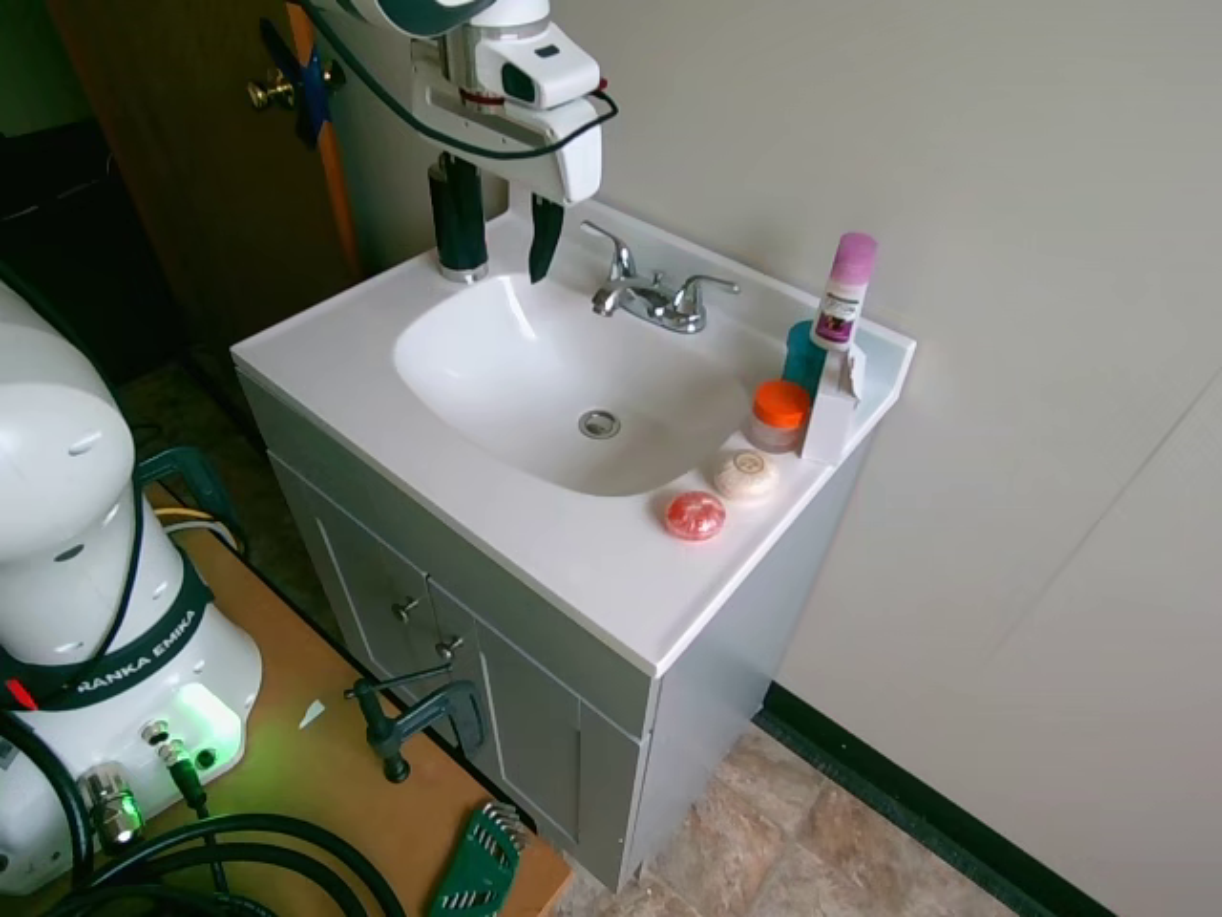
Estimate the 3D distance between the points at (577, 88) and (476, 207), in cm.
18.9
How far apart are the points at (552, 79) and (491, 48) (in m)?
0.051
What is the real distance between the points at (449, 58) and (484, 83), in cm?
3.3
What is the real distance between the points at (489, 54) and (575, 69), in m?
0.063
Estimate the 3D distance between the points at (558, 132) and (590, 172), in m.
0.046
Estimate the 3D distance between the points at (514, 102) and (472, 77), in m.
0.036
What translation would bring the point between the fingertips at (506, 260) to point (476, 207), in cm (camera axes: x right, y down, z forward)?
-2.8, -4.8, -1.0
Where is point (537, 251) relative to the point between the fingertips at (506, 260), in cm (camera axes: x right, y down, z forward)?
3.5, 0.6, -5.5
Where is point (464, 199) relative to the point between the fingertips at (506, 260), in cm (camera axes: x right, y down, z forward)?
-3.5, -5.0, -2.6
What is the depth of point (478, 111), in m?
0.618
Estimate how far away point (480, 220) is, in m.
0.725
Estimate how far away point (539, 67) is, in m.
0.541
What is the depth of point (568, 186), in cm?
59.0
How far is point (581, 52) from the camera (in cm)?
56.8
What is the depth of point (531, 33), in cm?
55.5
